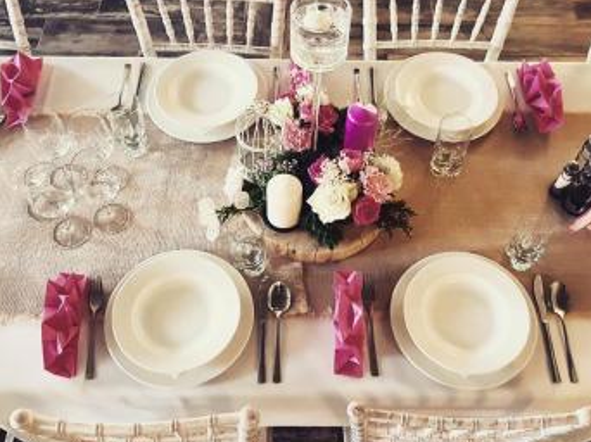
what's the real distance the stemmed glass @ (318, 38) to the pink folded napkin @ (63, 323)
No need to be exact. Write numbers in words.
Two feet.
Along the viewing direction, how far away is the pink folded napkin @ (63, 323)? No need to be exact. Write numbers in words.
Five feet.
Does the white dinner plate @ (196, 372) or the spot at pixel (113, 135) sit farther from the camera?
The spot at pixel (113, 135).
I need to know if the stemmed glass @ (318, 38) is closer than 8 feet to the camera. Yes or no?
Yes.
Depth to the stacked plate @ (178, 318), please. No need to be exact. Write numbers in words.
Six feet.
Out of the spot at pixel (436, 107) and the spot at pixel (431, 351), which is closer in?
The spot at pixel (431, 351).
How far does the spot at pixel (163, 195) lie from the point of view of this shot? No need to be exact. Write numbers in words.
Six feet.
